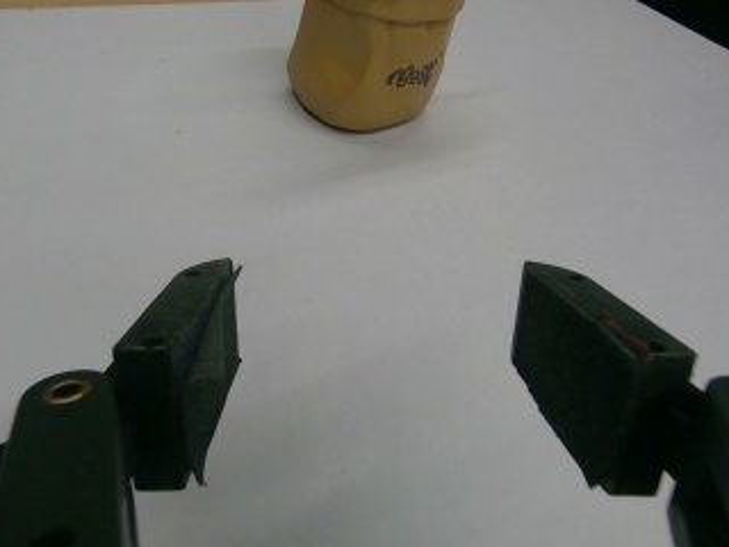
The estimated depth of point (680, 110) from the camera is 387 mm.
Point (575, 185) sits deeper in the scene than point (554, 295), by 193 mm.
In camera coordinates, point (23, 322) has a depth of 147 mm.
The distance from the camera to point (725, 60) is 488 mm.
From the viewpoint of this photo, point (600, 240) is 252 mm away.
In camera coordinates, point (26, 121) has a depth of 216 mm.
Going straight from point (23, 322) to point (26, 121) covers 120 mm.
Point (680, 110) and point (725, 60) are 163 mm apart.
